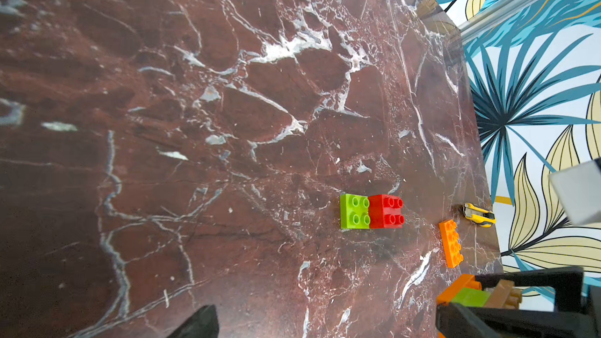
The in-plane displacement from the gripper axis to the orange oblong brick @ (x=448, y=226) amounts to 184mm to the right and 134mm down.
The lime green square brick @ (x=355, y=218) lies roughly 140mm from the fingertips.
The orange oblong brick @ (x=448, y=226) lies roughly 325mm from the fingertips.
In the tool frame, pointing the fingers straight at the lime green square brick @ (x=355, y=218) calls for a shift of 25mm to the right and 48mm down.
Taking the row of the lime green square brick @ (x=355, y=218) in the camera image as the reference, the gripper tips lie below it.
